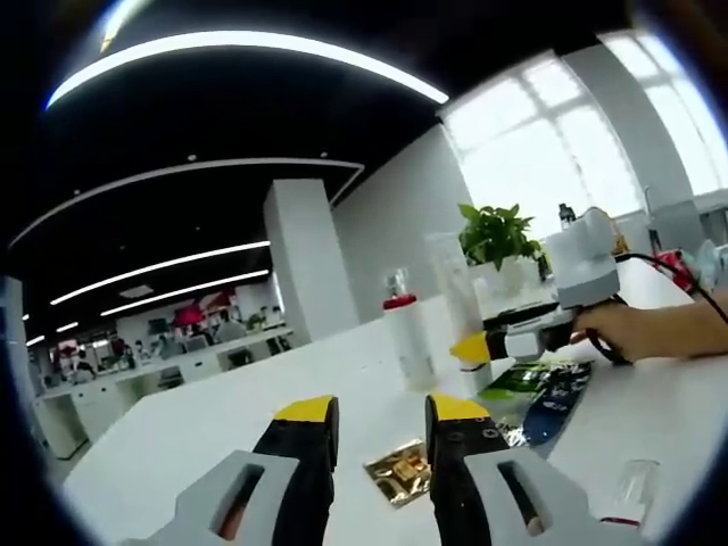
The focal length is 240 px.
The smooth white counter near [205, 421] or the spot at pixel [460, 444], farther from camera? Answer in a sentence. Answer: Of the smooth white counter near [205, 421] and the spot at pixel [460, 444], the more distant from the viewpoint is the smooth white counter near [205, 421].
The spot at pixel [421, 247] or the spot at pixel [370, 287], farther from camera? Answer in a sentence. Answer: Of the spot at pixel [421, 247] and the spot at pixel [370, 287], the more distant from the viewpoint is the spot at pixel [370, 287].
The spot at pixel [491, 332] or the spot at pixel [526, 149], farther from camera? Answer in a sentence. Answer: Of the spot at pixel [491, 332] and the spot at pixel [526, 149], the more distant from the viewpoint is the spot at pixel [526, 149].
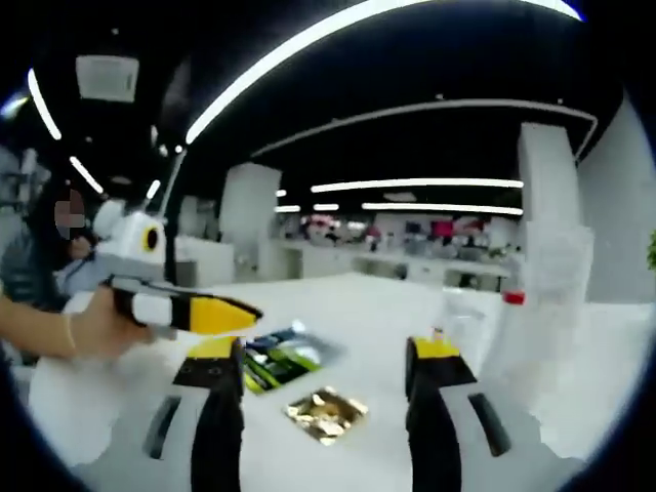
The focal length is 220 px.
The spot at pixel [281, 95] or the spot at pixel [281, 334], farther from camera? Answer in a sentence. Answer: Of the spot at pixel [281, 95] and the spot at pixel [281, 334], the more distant from the viewpoint is the spot at pixel [281, 95].
The spot at pixel [349, 335] or the gold sachet near [326, 413], farther from camera? Answer in a sentence. Answer: Of the spot at pixel [349, 335] and the gold sachet near [326, 413], the more distant from the viewpoint is the spot at pixel [349, 335].
The spot at pixel [250, 111] or the spot at pixel [485, 329], farther from camera? Answer in a sentence. Answer: Of the spot at pixel [250, 111] and the spot at pixel [485, 329], the more distant from the viewpoint is the spot at pixel [250, 111].
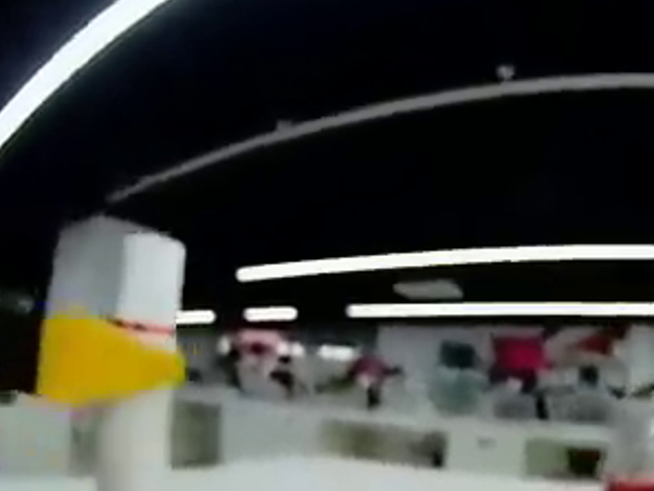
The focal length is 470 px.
The spot at pixel [20, 106] or the spot at pixel [205, 452], farther from camera? Answer in a sentence. Answer: Of the spot at pixel [20, 106] and the spot at pixel [205, 452], the more distant from the viewpoint is the spot at pixel [205, 452].
The spot at pixel [192, 172] or the spot at pixel [40, 100], farther from camera? Answer in a sentence. Answer: Of the spot at pixel [192, 172] and the spot at pixel [40, 100], the more distant from the viewpoint is the spot at pixel [192, 172].
The spot at pixel [113, 75] or the spot at pixel [417, 304], farther from camera? Answer in a sentence. Answer: Of the spot at pixel [113, 75] and the spot at pixel [417, 304], the more distant from the viewpoint is the spot at pixel [417, 304].
